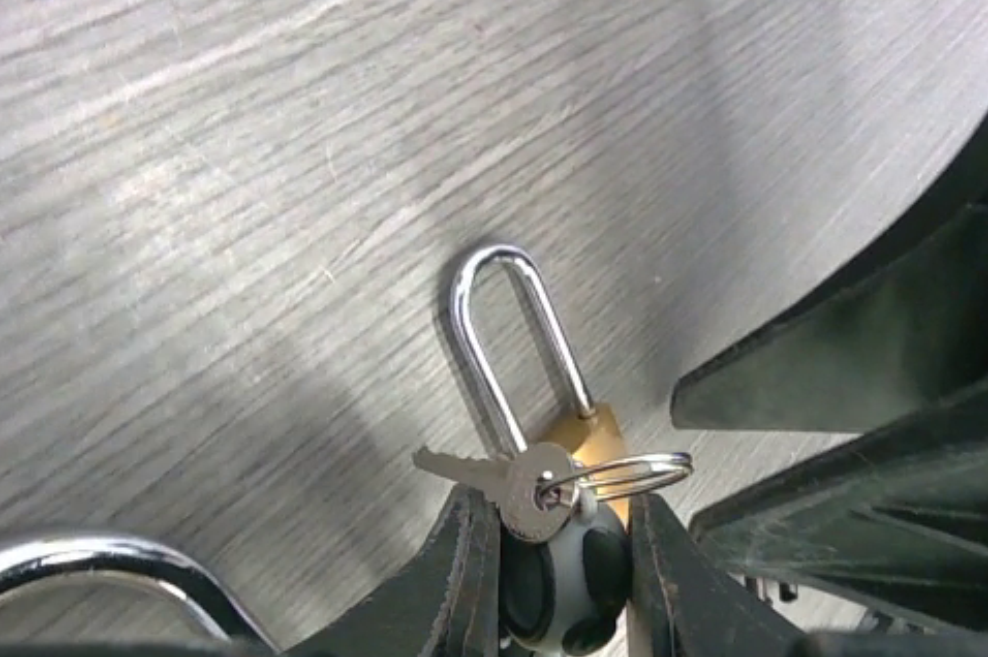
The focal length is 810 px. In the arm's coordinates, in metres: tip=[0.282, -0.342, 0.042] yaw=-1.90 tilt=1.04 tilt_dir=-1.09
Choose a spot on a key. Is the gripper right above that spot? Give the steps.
Key: at (509, 482)
Spot straight below the gripper: (465, 478)
Offset right in the image ~ -0.023 m (measured parallel to the ground, though from here the point appears right of the landing spot)
Offset up in the image ~ 0.012 m
Image right, in the arm's axes = (cos(yaw), sin(yaw)) = (cos(-1.90), sin(-1.90)) = (-0.323, -0.946)
Image up, in the arm's axes = (-sin(yaw), cos(yaw)) = (0.946, -0.323)
Move = offset right * image right + offset up * image up = -0.023 * (-0.323, -0.946) + 0.012 * (0.946, -0.323) = (0.019, 0.018) m
Target = tip + move = (0.282, -0.342) + (0.019, 0.018) = (0.301, -0.324) m
Distance to move = sqrt(0.019**2 + 0.018**2) = 0.026 m
Lined up (within 0.02 m)? 0.026 >= 0.02, so no
